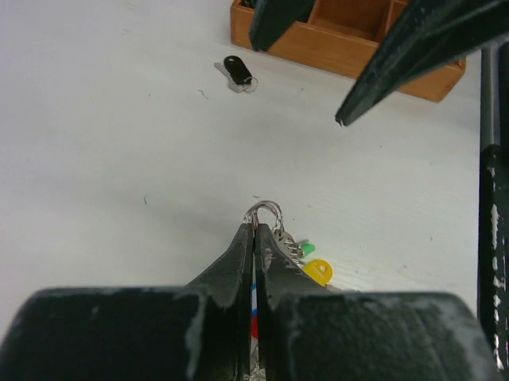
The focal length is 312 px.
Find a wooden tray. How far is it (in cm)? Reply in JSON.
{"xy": [350, 42], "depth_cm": 32.8}
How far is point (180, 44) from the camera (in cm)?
37.4
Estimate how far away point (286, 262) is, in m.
0.096
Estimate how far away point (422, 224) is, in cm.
29.2
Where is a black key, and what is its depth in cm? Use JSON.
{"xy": [237, 70], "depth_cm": 35.4}
